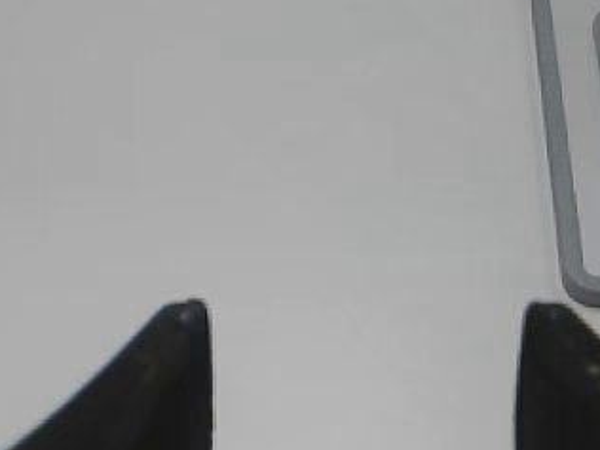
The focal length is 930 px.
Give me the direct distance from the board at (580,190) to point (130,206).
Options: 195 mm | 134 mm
195 mm
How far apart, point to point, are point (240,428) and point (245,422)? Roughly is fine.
3 mm.
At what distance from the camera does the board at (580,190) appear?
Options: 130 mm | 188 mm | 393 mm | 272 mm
393 mm
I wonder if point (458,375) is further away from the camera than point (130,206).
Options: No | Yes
No
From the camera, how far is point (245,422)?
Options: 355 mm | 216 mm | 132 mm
355 mm
